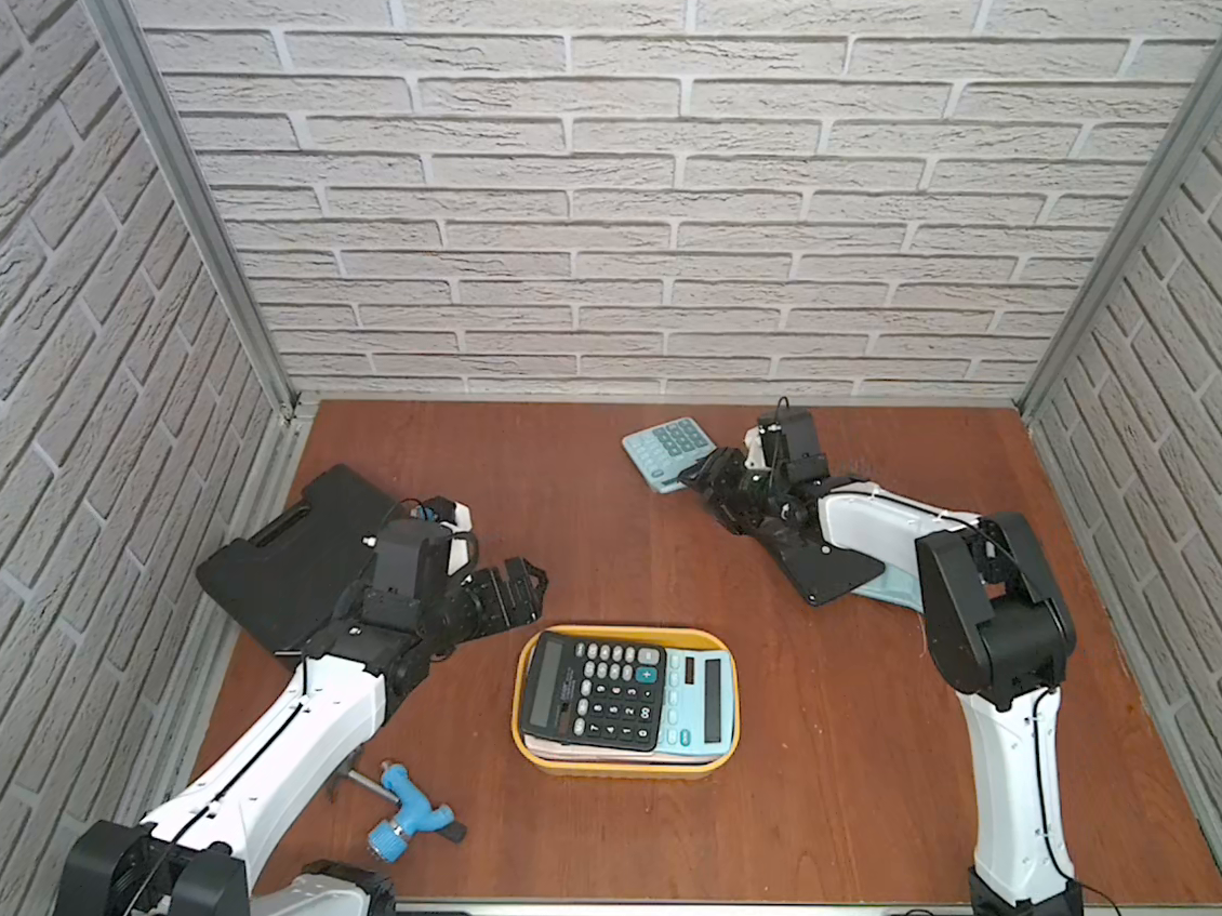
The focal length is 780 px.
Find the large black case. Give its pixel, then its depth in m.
(278, 579), 0.965 m
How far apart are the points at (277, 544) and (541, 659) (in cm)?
40.1
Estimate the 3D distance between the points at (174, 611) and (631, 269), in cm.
74.0
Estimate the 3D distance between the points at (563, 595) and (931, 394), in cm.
69.3
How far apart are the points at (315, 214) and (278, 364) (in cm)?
27.8
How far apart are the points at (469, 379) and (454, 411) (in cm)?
6.1
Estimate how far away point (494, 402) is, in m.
1.236
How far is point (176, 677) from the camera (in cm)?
98.5
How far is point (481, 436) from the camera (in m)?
1.185
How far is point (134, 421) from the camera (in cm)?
88.4
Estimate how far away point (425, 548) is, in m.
0.661
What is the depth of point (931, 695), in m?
0.933
